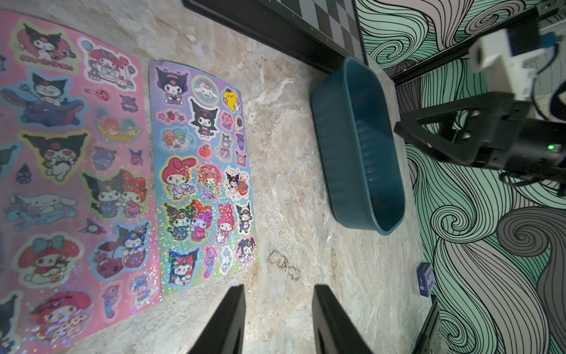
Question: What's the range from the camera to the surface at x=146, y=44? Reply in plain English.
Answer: It's 16.0 centimeters away.

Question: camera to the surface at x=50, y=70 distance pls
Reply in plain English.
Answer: I'd say 12.0 centimeters.

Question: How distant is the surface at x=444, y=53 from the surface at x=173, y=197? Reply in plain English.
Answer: It's about 89.2 centimeters.

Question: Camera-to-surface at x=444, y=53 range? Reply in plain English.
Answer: It's roughly 64.9 centimeters from the lens.

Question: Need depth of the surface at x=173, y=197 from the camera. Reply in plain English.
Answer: About 15.6 centimeters from the camera.

